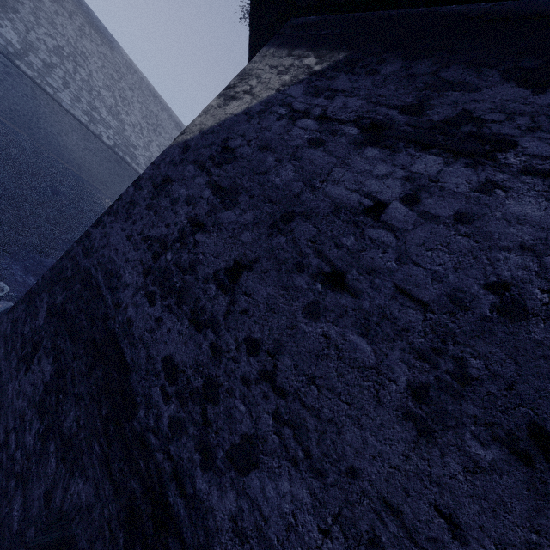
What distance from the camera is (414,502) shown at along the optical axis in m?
1.39

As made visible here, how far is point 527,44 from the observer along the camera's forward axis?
223 centimetres

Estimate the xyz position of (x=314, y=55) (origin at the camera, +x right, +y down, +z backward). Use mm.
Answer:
(536, -2943, -3686)

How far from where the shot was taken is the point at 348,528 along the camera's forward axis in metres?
1.46

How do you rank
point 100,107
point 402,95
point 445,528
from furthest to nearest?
point 100,107, point 402,95, point 445,528

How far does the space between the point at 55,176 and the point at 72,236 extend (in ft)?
20.0

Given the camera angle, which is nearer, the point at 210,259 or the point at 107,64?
the point at 210,259

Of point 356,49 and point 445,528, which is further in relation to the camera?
point 356,49

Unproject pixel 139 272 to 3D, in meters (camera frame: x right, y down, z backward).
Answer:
(-1.61, -0.03, -3.26)

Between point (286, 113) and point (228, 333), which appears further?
point (286, 113)

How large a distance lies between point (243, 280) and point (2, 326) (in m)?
4.44

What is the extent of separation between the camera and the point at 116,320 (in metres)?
3.06

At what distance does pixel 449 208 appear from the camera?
1.92 m

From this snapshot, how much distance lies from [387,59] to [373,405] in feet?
11.2

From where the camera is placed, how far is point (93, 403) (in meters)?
2.70

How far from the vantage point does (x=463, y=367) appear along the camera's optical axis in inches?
59.8

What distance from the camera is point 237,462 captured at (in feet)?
6.08

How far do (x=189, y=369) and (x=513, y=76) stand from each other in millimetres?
3512

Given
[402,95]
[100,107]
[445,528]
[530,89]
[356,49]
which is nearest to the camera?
[445,528]

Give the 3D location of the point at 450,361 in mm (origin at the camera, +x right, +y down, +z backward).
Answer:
(994, 489, -1556)

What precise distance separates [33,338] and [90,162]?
20716 mm

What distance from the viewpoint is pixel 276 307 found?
221 centimetres

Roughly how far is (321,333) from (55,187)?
16.3m
